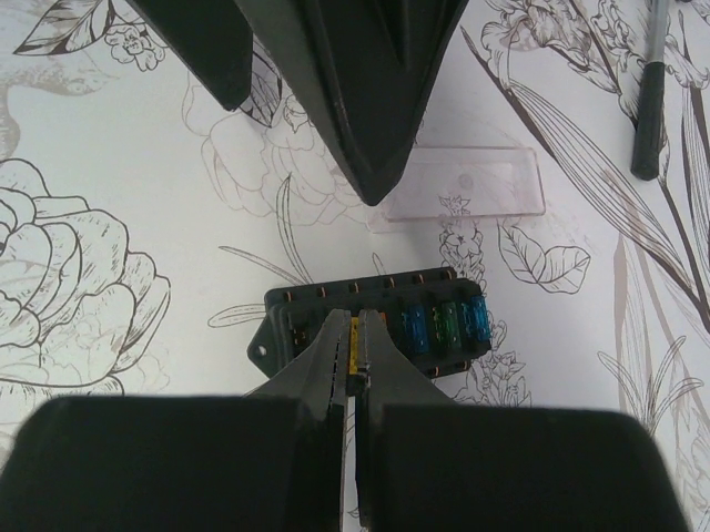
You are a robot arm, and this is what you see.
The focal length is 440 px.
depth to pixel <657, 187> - 11.2 in.
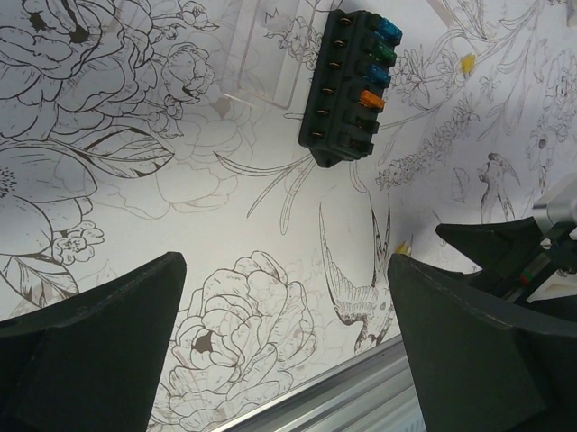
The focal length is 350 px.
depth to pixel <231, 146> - 8.6 in.
